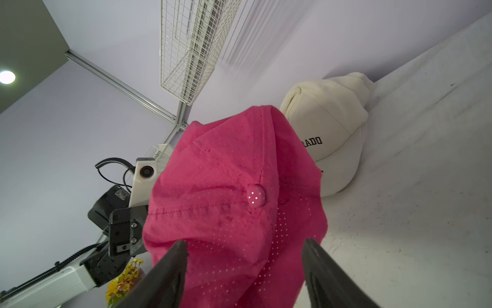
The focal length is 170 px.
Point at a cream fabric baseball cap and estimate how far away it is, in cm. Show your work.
Pixel: (321, 108)
Endpoints: (319, 80), (358, 163)
Apparent span = sqrt((358 - 319)^2 + (163 - 80)^2) = 92 px
True span ≈ 16.2 cm
Distance from the camera = focal length * true span / apparent span = 170 * 16.2 / 92 = 29.9 cm
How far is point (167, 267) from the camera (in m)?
0.074
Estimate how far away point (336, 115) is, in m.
0.312
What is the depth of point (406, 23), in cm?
30.3
